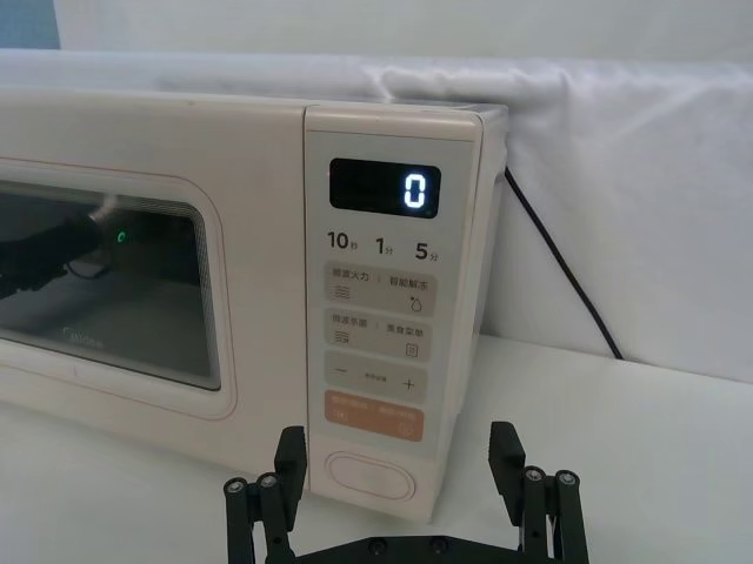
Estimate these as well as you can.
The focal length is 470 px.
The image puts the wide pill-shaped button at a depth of 0.283 metres.
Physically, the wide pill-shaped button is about 0.057 metres in length.
